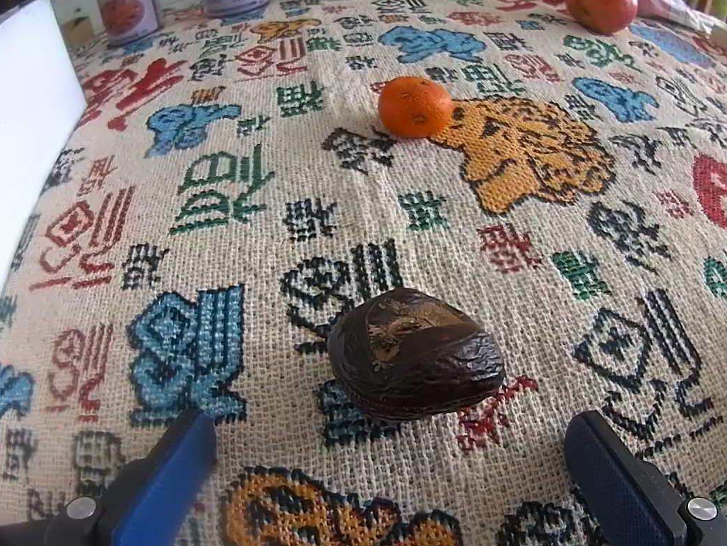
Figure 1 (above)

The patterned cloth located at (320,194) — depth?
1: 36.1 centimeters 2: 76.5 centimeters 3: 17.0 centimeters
3
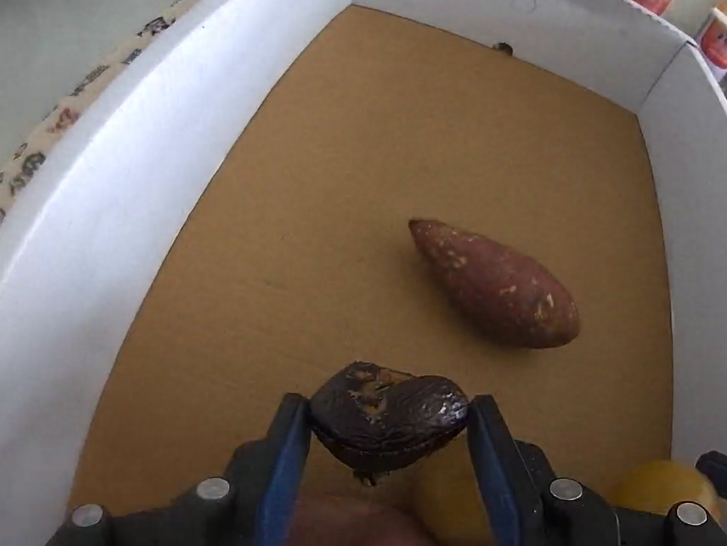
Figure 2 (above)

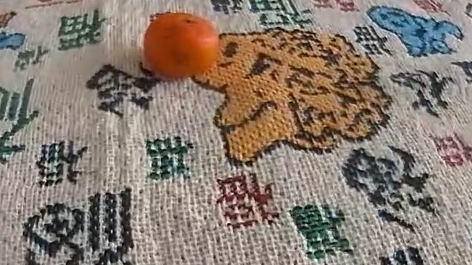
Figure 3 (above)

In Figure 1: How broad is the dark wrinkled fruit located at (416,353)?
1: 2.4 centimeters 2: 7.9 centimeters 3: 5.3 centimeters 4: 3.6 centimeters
4
